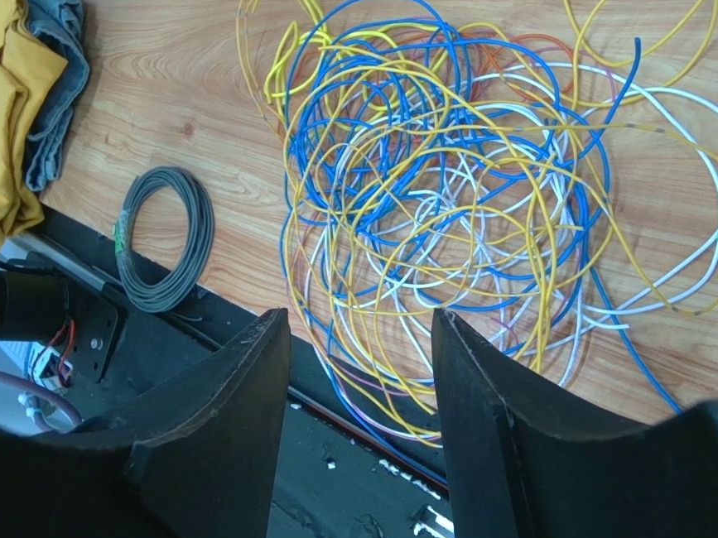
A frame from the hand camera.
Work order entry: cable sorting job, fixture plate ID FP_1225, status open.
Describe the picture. A black two-fingered gripper is above a wood-grain surface with a tangle of blue, yellow and white wires, a neat grey coil and some folded fabric.
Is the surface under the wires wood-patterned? Yes, the surface under the wires has a wood-grain pattern.
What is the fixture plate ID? The fixture plate ID is FP_1225.
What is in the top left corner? It is some folded fabric, mustard yellow and denim blue.
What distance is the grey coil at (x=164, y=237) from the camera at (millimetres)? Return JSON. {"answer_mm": 451}
